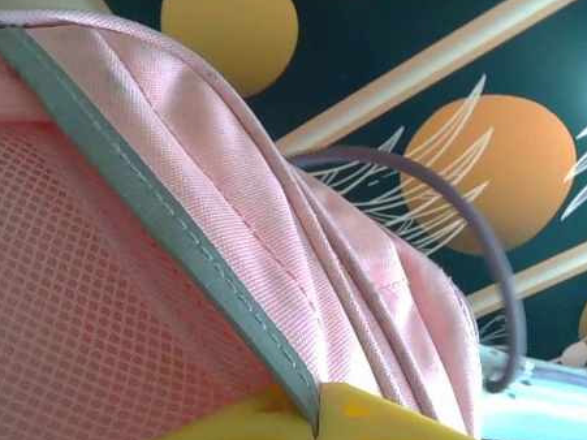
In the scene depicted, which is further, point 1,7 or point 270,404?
point 1,7

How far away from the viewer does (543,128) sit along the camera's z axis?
0.656m

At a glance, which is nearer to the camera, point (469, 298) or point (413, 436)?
point (413, 436)

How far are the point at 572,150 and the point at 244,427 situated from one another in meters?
0.708

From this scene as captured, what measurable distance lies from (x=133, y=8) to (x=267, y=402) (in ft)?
2.267

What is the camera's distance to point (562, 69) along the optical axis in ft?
2.048

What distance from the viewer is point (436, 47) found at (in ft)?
2.086

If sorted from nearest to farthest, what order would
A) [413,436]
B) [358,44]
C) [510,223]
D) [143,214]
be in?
1. [413,436]
2. [143,214]
3. [358,44]
4. [510,223]

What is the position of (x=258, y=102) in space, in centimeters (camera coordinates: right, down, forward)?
(-4.7, -15.9, 69.8)

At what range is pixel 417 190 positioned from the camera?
0.716 metres

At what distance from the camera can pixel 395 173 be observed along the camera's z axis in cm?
71.2

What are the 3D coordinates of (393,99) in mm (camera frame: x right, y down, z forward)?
(131, -157, 670)

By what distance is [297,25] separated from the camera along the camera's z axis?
0.650 meters

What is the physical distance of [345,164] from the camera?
71.9 cm

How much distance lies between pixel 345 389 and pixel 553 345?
0.830 metres

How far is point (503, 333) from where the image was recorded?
30.95 inches

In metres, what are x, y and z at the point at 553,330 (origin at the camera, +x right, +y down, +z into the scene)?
(0.402, 0.170, 0.781)

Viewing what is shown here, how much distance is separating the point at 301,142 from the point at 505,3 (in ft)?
1.002

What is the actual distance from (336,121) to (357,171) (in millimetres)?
76

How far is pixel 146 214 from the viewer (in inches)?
3.59

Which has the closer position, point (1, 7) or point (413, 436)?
point (413, 436)

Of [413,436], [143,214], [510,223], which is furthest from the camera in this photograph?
[510,223]

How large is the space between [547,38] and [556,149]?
0.467 feet
